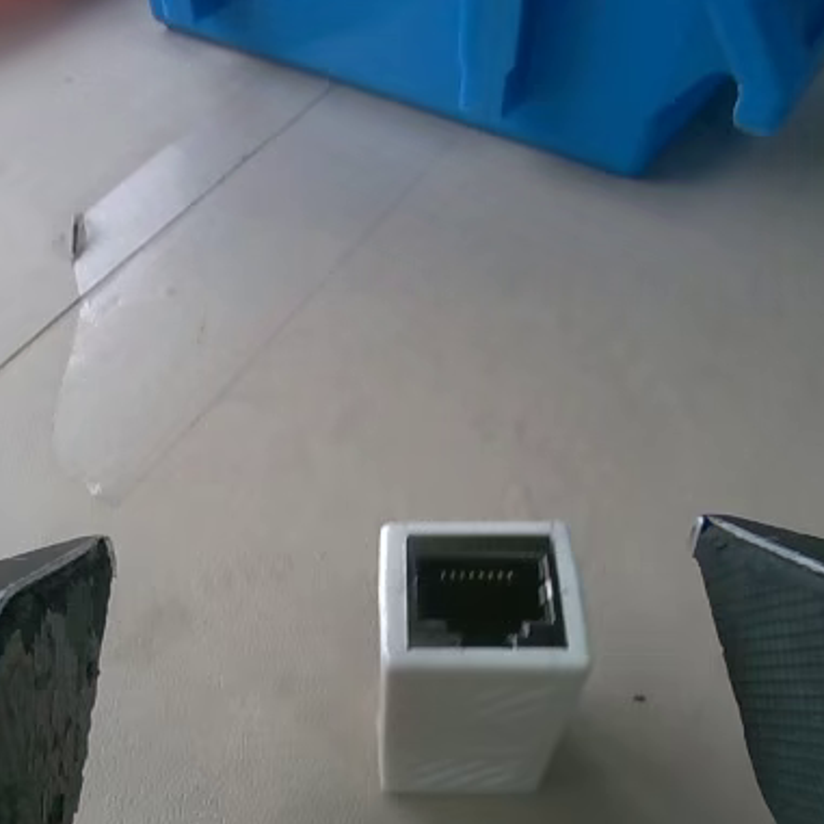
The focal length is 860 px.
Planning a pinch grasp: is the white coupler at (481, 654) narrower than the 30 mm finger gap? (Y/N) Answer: Y.
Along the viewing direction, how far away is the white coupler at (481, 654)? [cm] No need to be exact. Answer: 8
